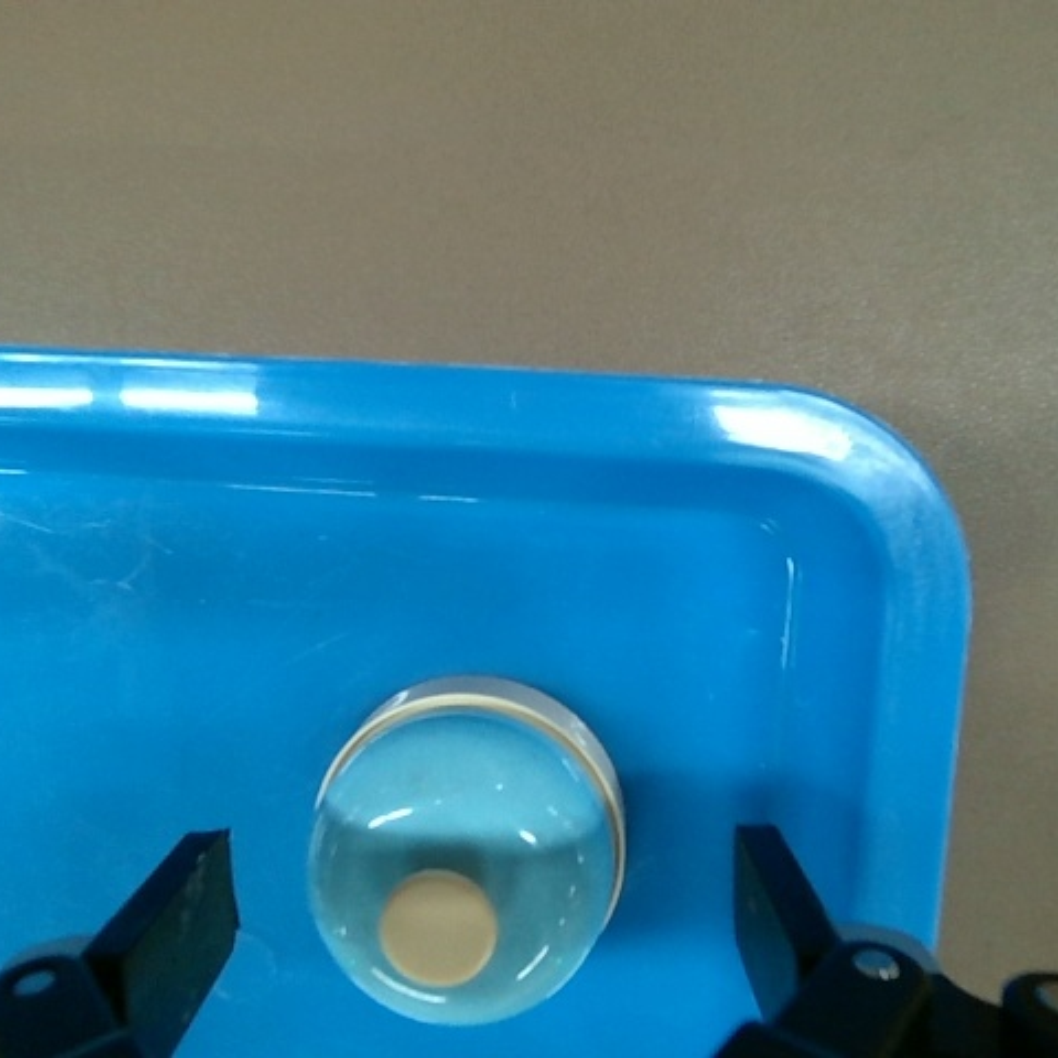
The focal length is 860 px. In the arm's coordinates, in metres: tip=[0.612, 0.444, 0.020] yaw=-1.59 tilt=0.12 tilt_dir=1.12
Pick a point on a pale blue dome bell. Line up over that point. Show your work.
Pale blue dome bell: at (468, 878)
Where the gripper would land: (482, 842)
Offset right in the image ≈ 0.001 m
Offset up in the image ≈ 0.002 m
Image right, in the arm's axes = (cos(yaw), sin(yaw)) = (cos(-1.59), sin(-1.59)) = (-0.019, -1.000)
Image up, in the arm's axes = (-sin(yaw), cos(yaw)) = (1.000, -0.019)
Move = offset right * image right + offset up * image up = 0.001 * (-0.019, -1.000) + 0.002 * (1.000, -0.019) = (0.002, -0.001) m
New position = tip + move = (0.612, 0.444) + (0.002, -0.001) = (0.614, 0.443) m
Distance to move = sqrt(0.002^2 + (-0.001)^2) = 0.002 m
Lined up to begin with (within 0.02 m)? 0.002 < 0.02, so yes
